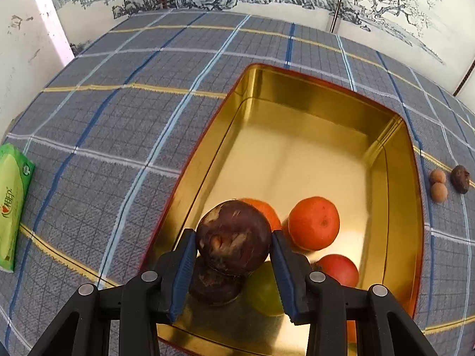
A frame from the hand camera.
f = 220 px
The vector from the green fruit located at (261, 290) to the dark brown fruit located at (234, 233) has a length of 42 mm.
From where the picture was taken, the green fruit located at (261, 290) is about 114 mm away.
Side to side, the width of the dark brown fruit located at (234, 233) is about 40 mm.
